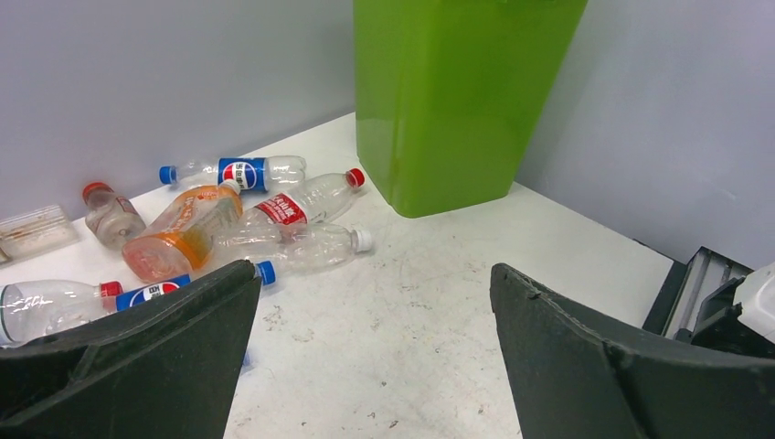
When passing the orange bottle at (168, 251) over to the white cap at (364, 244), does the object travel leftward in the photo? no
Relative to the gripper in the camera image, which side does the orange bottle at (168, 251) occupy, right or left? left
